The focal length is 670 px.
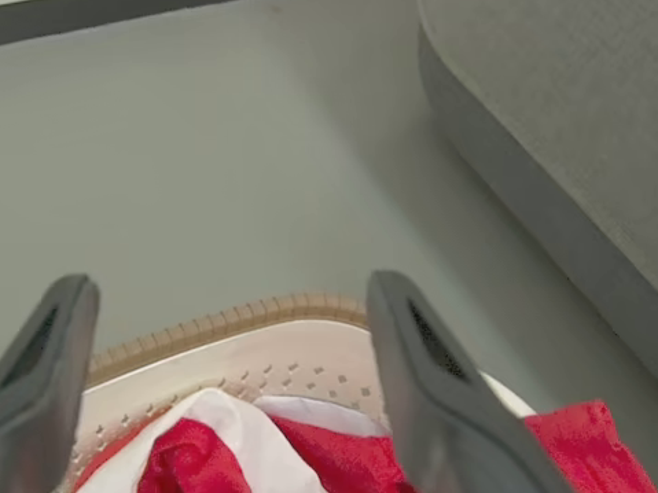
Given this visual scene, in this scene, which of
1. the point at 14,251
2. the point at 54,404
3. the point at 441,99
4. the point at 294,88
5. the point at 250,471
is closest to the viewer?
the point at 54,404

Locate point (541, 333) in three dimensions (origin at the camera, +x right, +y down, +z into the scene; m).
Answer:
(0.158, 0.065, 0.535)

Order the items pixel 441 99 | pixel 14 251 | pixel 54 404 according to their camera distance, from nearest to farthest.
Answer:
pixel 54 404, pixel 14 251, pixel 441 99

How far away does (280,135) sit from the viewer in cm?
58.2

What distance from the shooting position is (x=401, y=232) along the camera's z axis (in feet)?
1.825

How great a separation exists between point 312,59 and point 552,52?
27.3 cm

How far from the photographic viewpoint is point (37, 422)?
75mm

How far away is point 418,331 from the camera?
0.312 feet

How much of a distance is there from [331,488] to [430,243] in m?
0.267

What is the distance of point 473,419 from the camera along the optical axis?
0.080 meters

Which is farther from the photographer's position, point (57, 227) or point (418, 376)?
point (57, 227)

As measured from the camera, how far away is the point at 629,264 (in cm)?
44.4

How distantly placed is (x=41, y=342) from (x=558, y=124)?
1.363ft

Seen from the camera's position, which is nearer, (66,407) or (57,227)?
(66,407)

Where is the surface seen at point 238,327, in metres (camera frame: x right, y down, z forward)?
(-0.040, 0.036, 0.297)

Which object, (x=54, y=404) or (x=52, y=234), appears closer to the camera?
(x=54, y=404)

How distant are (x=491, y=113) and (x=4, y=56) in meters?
0.404

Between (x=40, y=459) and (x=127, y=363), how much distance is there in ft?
0.667

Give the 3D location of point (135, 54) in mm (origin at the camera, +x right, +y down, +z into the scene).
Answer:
(-176, -177, 593)

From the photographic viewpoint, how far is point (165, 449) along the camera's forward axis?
0.298 m

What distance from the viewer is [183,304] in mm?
462

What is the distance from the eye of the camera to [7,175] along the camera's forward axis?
0.481 m

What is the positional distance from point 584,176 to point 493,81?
90 mm
